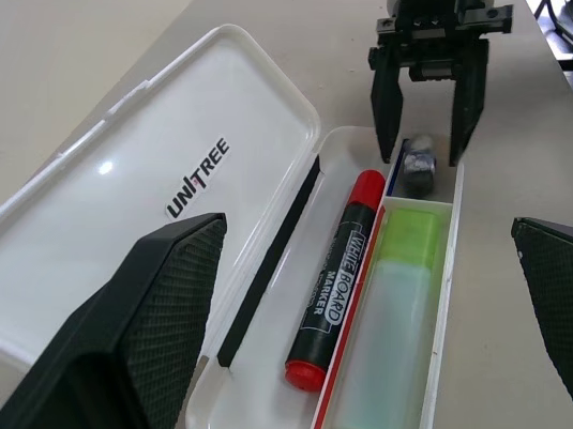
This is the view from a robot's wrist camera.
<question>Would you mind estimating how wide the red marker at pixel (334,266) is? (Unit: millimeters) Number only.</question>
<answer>17</answer>
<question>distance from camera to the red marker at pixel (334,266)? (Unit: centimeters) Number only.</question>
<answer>19.7</answer>
